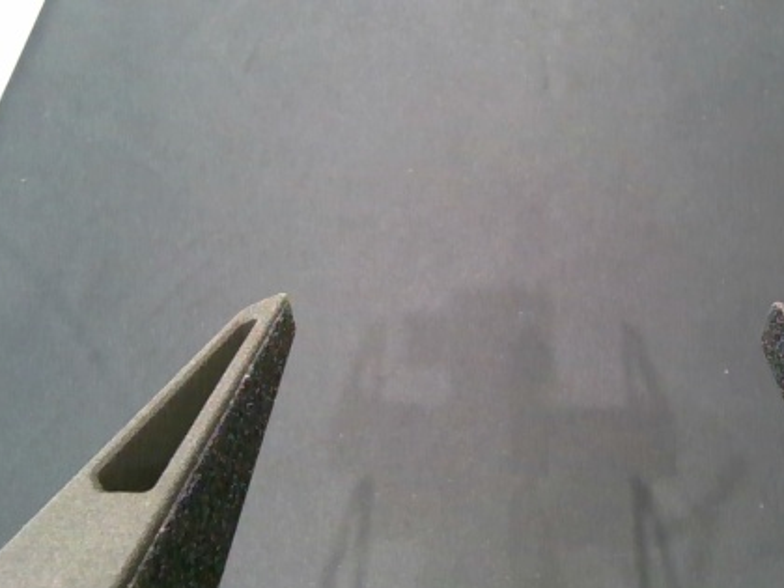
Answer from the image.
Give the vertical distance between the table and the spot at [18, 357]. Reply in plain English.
Relative to the table, the height of the spot at [18, 357] is 0.0 cm.
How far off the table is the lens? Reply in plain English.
The lens's height over the table is 23.7 cm.
